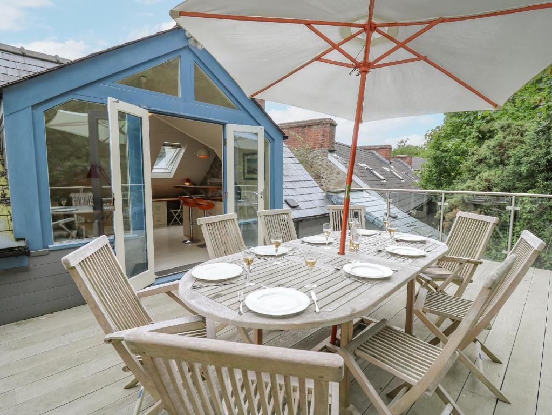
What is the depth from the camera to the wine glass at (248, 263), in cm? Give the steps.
Edge pixels: (247, 248), (252, 285)
True size parallel to the image plane: about 20.9 cm
Apparent size = sqrt((252 - 247)^2 + (285 - 248)^2) = 37 px
Focal length: about 290 px
Distance from the camera = focal length * true size / apparent size = 290 * 20.9 / 37 = 163.8 cm
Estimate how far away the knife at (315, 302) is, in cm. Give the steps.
Edge pixels: (311, 289), (318, 313)
True size parallel to the image plane: about 11.9 cm
Apparent size = sqrt((318 - 311)^2 + (313 - 289)^2) = 25 px
Distance from the camera = focal length * true size / apparent size = 290 * 11.9 / 25 = 138.0 cm
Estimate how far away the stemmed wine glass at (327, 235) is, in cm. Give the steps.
Edge pixels: (326, 222), (326, 247)
True size parallel to the image plane: about 20.8 cm
Apparent size = 247 - 222 = 25 px
Distance from the camera = focal length * true size / apparent size = 290 * 20.8 / 25 = 241.3 cm
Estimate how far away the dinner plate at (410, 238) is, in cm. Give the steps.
Edge pixels: (393, 236), (427, 239)
True size parallel to the image plane: about 32.0 cm
Apparent size = sqrt((427 - 393)^2 + (239 - 236)^2) = 34 px
Distance from the camera = focal length * true size / apparent size = 290 * 32.0 / 34 = 272.9 cm
